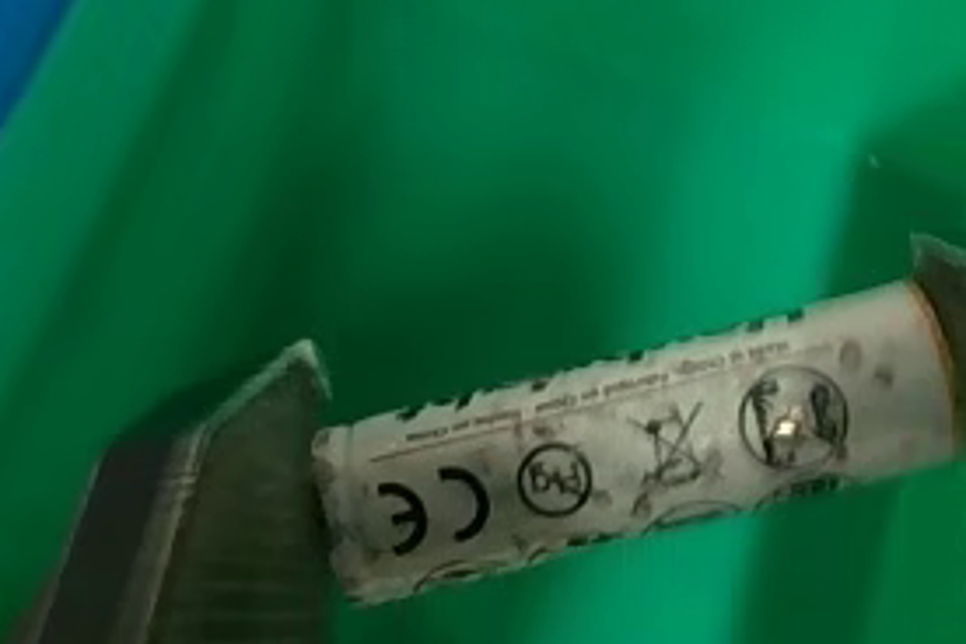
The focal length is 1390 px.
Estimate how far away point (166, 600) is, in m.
0.07
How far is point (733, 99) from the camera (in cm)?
20.2
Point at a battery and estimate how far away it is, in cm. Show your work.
Location: (621, 418)
Opposite edges: (615, 363), (656, 526)
Apparent span = √((656 - 615)² + (526 - 363)²) = 168 px
Real span ≈ 1.2 cm
Distance = focal length × real span / apparent span = 1390 × 1.2 / 168 = 9.9 cm
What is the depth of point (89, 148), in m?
0.11
